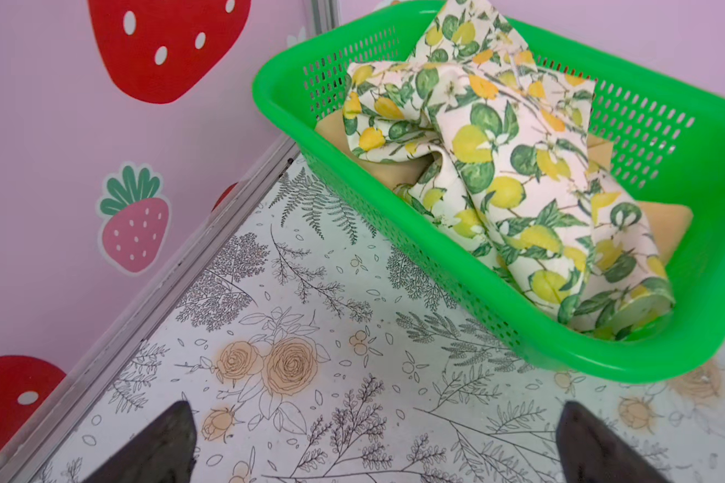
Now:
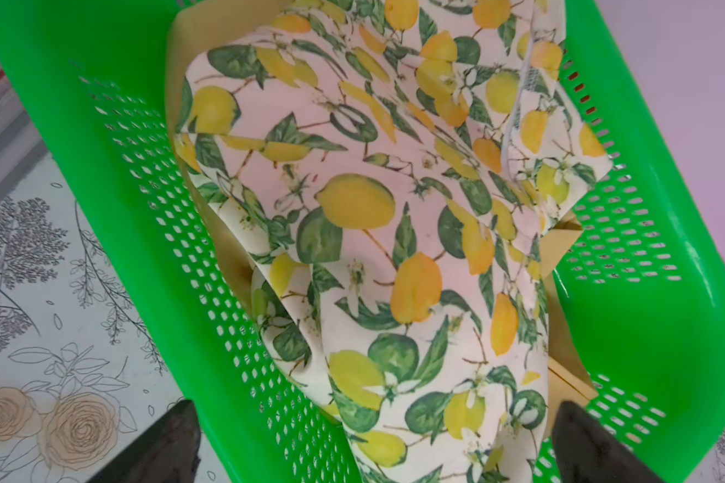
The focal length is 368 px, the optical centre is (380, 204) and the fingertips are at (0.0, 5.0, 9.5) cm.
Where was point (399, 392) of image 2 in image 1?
[499, 144]
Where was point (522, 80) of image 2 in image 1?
[516, 72]
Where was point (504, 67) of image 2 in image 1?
[502, 71]
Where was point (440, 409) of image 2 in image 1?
[533, 160]
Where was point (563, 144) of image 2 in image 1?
[559, 90]
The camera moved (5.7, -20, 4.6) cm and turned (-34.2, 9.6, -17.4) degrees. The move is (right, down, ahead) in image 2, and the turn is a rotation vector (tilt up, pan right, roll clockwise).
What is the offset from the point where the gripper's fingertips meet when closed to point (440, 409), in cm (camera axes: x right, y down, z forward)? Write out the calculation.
Match in image 1: (533, 160)
Lens distortion: small
With the camera's turn undone = (533, 160) rotated by (34.2, -9.6, 17.4) degrees = (537, -43)
Disparity in y = -43 - 409 = -452 px
Pixels from centre = -43 - 204 = -247 px
Depth = (focal length * move down - pixels from centre * move ahead) / disparity = (368 * (-20) - (-247) * 4.6) / (-452) = (-7360 - (-1136.2)) / (-452) = -6223.8 / (-452) = 13.8 cm
Right of the camera: about 2.2 cm
Down from the camera: about 7.2 cm
Offset = (right, down, depth) - fingertips = (2.2, 7.2, 13.8) - (0.0, 5.0, 9.5) = (2.2, 2.2, 4.3) cm
Between the fingers? no
